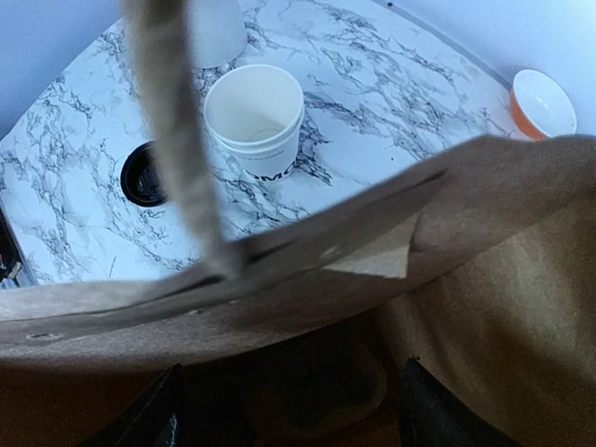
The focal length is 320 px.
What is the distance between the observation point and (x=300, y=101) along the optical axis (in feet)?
0.863

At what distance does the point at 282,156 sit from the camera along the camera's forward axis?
303 millimetres

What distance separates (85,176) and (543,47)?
2.297 ft

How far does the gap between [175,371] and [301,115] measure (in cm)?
22.9

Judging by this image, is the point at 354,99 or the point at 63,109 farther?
the point at 63,109

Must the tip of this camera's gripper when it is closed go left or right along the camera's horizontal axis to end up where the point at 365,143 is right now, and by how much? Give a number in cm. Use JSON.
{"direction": "right", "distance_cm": 9.3}

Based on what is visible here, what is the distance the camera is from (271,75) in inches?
11.06

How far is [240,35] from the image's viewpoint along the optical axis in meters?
0.414

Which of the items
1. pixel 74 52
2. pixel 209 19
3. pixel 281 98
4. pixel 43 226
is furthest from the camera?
pixel 74 52

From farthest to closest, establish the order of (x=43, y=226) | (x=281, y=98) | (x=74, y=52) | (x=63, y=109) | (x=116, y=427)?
(x=74, y=52)
(x=63, y=109)
(x=43, y=226)
(x=281, y=98)
(x=116, y=427)

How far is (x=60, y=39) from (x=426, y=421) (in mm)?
752

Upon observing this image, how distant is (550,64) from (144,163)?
1.970ft

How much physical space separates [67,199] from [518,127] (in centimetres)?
67.7

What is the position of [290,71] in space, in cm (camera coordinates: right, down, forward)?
(0.0, -21.1, 42.2)

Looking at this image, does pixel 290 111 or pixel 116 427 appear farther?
pixel 290 111

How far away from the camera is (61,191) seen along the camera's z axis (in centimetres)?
40.3

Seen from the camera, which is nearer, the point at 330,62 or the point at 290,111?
the point at 290,111

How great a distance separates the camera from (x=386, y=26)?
17.23 inches

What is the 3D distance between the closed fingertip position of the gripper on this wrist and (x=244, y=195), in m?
0.302

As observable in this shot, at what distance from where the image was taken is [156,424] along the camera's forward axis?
68 mm

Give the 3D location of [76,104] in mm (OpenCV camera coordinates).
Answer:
(-369, -200, 446)

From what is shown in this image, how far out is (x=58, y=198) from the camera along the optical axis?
0.401 m

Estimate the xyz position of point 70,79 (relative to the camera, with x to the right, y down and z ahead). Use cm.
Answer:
(-41.3, -26.5, 46.6)

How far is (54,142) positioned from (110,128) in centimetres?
12.4

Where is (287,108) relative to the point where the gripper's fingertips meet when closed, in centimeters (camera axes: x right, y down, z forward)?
(-0.4, -16.3, 21.4)

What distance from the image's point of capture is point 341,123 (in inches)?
15.56

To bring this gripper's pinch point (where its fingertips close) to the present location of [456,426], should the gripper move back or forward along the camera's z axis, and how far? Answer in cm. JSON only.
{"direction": "back", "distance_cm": 3.8}
